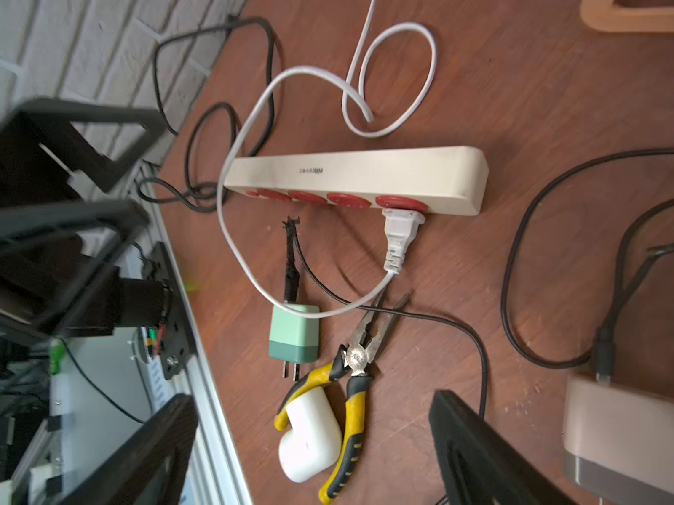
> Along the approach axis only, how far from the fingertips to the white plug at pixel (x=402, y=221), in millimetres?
Something like 125 mm.
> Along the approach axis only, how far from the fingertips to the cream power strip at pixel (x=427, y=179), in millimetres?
Something like 111 mm.
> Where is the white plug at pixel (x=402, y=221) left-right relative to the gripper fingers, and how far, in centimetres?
I'd say 6.0 cm right.
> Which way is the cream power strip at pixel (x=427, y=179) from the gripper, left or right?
The cream power strip at pixel (x=427, y=179)? right.
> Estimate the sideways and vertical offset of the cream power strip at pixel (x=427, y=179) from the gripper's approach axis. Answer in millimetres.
Move 68 mm right and 45 mm up.
